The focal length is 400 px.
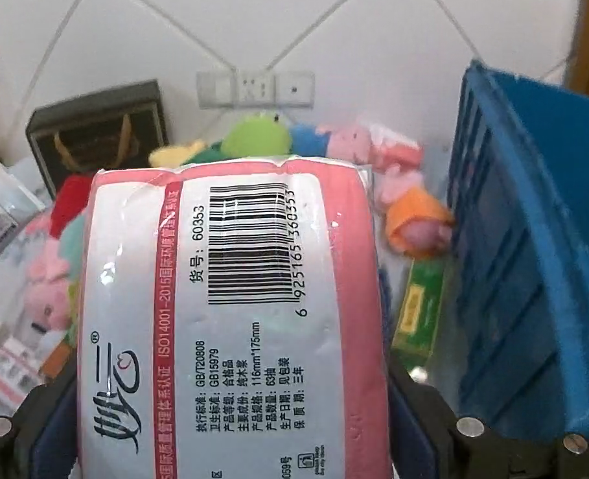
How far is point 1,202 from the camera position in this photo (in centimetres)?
16.5

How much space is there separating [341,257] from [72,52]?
36.55 inches

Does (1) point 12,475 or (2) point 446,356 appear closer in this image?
(1) point 12,475

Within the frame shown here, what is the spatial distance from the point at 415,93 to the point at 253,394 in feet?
2.854

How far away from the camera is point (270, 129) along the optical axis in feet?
2.319

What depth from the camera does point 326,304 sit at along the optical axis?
0.097 m

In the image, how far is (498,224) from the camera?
372 mm

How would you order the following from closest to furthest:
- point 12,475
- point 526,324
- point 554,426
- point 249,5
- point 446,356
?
point 12,475, point 554,426, point 526,324, point 446,356, point 249,5

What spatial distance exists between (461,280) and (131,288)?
467 millimetres

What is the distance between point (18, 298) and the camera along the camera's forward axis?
56.4 centimetres

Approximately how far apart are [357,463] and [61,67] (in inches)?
39.14

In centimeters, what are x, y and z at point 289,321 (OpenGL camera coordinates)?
(-0.1, -1.9, -9.4)

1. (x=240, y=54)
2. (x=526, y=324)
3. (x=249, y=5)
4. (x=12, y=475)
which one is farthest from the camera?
(x=240, y=54)

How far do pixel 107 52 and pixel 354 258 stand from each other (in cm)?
88.4

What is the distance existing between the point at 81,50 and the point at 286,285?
2.996ft

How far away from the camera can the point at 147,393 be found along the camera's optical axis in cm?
8.4

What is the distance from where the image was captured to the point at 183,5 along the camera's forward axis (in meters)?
0.696

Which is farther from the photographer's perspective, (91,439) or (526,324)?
(526,324)

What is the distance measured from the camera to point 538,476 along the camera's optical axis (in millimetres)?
65

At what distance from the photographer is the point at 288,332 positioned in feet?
0.304

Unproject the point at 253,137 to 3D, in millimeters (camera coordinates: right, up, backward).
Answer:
(-70, 181, -696)

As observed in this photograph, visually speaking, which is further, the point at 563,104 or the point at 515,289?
the point at 563,104

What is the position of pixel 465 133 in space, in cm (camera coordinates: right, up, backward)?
(26.6, 15.8, -56.1)
